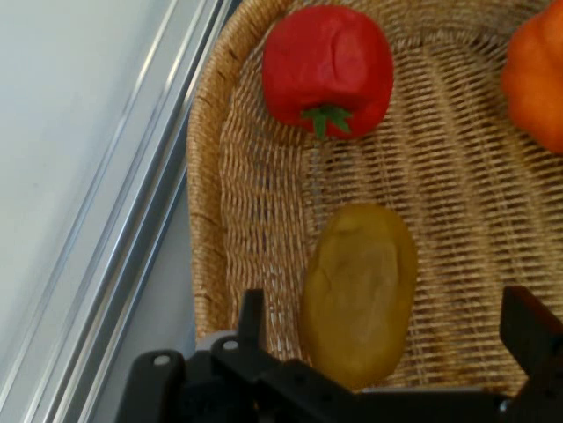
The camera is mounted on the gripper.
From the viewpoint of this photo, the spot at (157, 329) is 396 millimetres away.
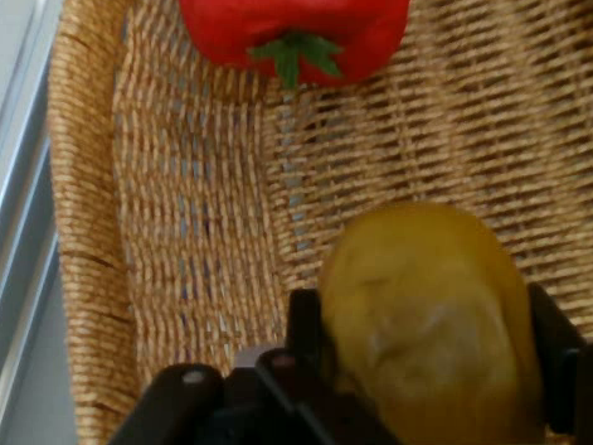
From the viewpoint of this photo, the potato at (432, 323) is 154 millimetres away.
